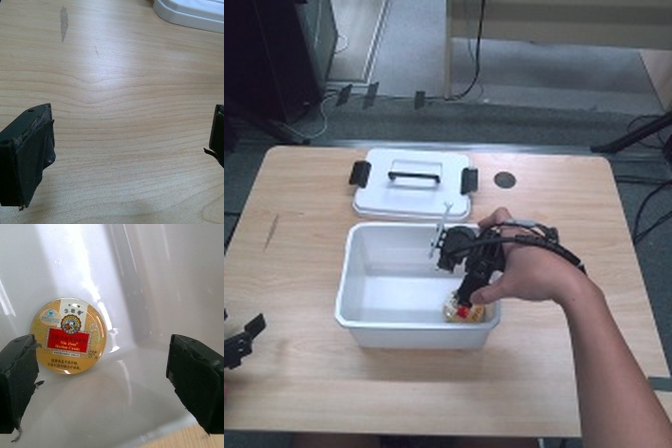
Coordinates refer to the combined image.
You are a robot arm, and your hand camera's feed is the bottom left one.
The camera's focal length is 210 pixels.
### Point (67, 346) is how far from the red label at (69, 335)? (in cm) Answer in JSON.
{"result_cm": 1.1}

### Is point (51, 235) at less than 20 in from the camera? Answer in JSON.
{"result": true}

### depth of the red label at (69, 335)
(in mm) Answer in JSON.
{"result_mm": 183}

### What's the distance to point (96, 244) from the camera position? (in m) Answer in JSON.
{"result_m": 0.205}

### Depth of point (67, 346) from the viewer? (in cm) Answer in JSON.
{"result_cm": 18.4}

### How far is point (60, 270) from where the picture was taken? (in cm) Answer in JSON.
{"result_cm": 19.8}

